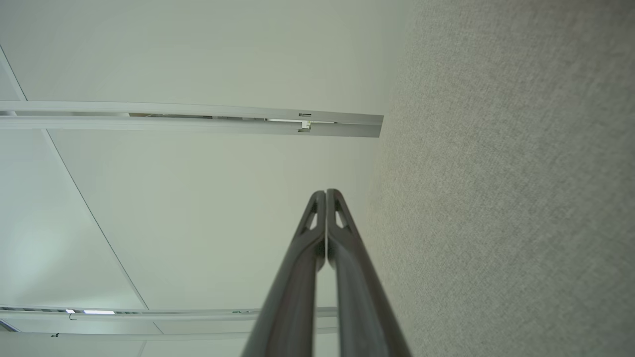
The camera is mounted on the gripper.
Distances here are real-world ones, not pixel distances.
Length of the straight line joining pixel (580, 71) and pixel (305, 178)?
74.2 centimetres
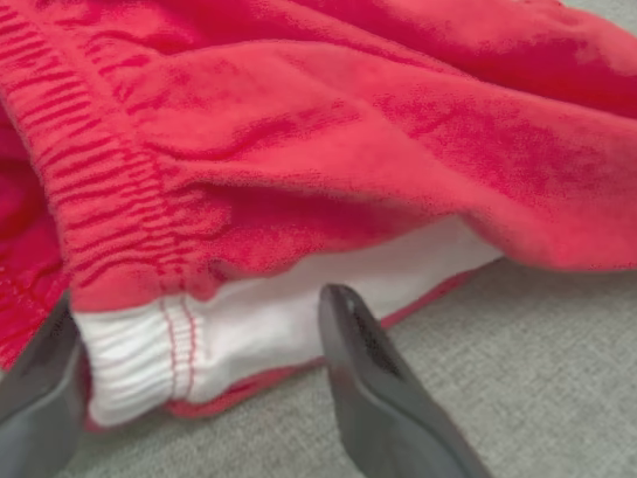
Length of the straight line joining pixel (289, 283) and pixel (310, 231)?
1.3 centimetres
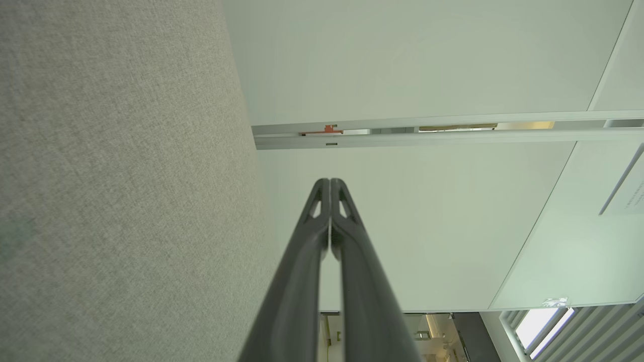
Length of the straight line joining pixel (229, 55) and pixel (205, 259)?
26.0 centimetres
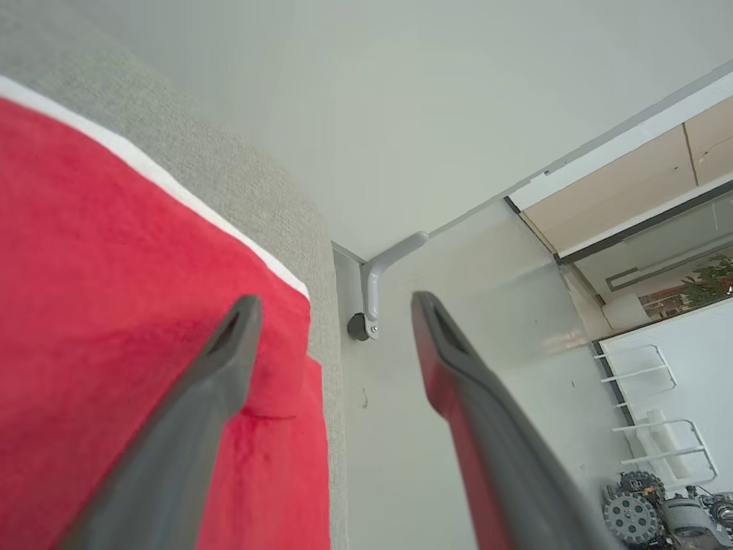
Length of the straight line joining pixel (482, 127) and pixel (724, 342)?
342.6 centimetres
